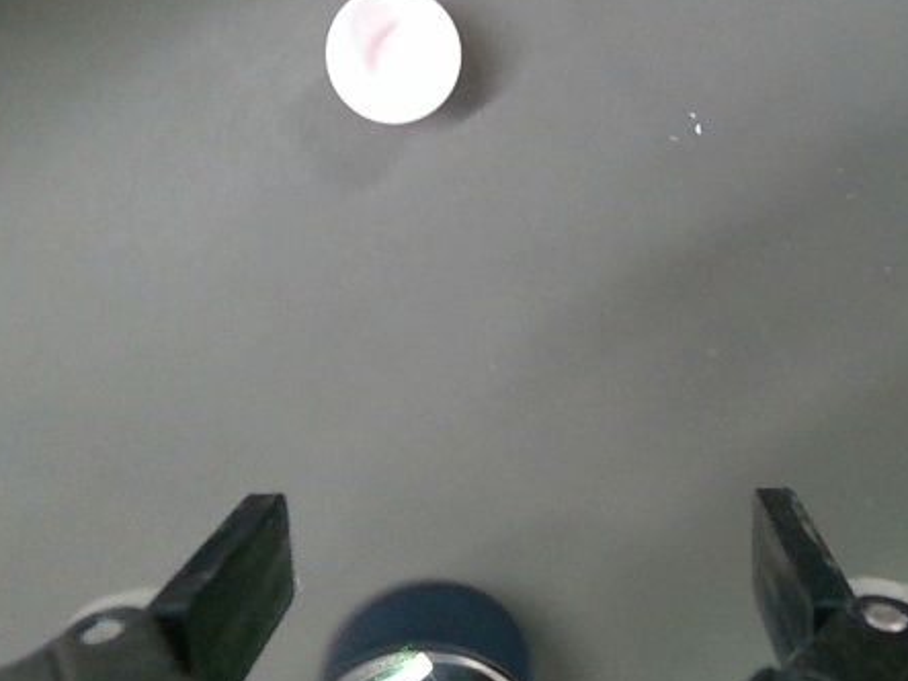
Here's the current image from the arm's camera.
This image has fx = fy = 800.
1. Relative to the gripper, how far over to the left or right is the pink cup?
[1] right: 11.2 cm
[2] left: 11.2 cm
[2]
2. In order to align with the dark blue pot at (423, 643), should the arm translate left or right?
[1] left
[2] right
[1]
3. Estimate how much forward motion is left before the fingertips draw level with the pink cup.
[1] 23.0 cm
[2] 38.6 cm
[2]
4. How far above or below the gripper's pointing line is the dark blue pot in the wrist camera image?
[1] down: 24.5 cm
[2] up: 24.5 cm
[1]
